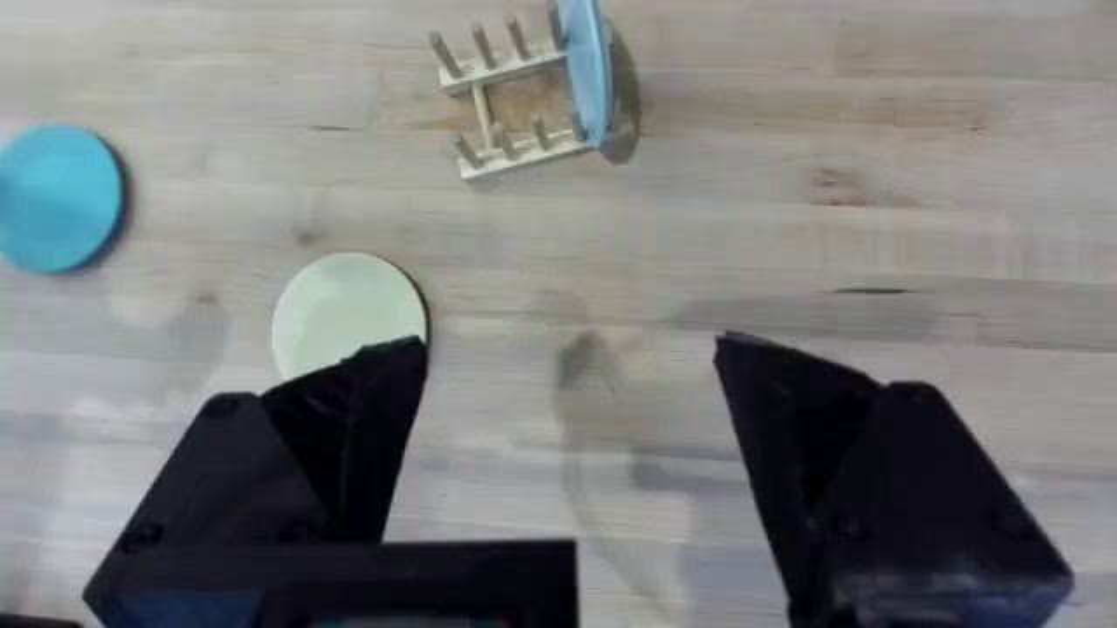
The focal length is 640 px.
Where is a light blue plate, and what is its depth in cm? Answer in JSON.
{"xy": [60, 171], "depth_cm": 49.1}
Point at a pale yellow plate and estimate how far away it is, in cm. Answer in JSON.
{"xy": [351, 302], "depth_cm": 46.8}
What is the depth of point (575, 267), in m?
0.454
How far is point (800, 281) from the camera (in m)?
0.438
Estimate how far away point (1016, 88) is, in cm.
43.3
